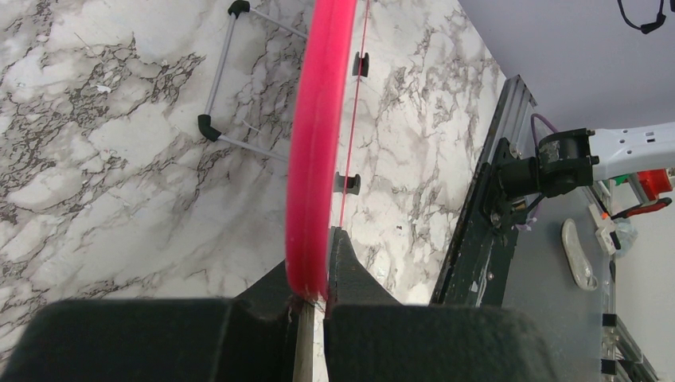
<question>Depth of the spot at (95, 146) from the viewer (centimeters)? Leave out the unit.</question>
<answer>24.8</answer>
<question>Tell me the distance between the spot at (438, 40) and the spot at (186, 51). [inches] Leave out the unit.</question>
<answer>17.6</answer>
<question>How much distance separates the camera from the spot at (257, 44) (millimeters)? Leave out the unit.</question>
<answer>357</answer>
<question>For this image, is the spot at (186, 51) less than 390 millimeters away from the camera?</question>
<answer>Yep</answer>
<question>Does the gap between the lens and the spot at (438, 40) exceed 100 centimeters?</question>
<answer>Nope</answer>
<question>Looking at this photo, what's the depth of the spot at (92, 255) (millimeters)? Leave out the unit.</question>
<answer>233</answer>
